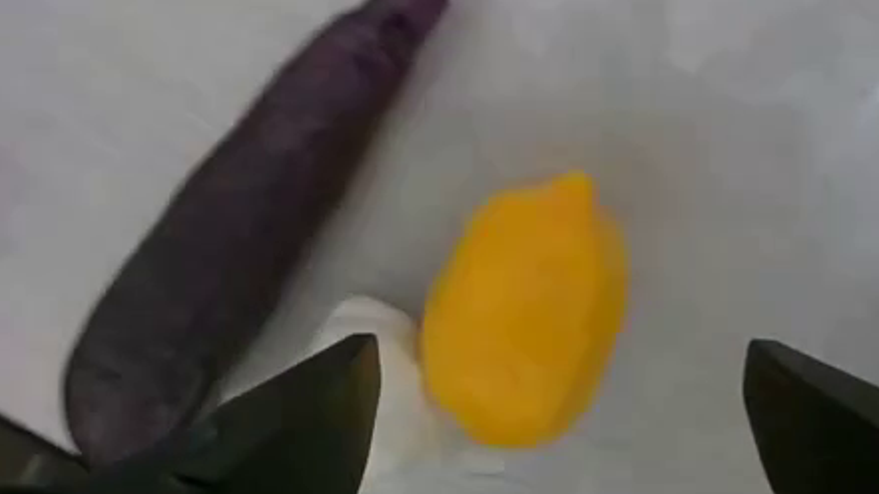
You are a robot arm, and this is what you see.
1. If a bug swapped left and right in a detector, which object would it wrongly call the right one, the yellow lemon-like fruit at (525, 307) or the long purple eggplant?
the long purple eggplant
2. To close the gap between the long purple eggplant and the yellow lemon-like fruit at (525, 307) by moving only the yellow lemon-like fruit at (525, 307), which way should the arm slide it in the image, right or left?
left
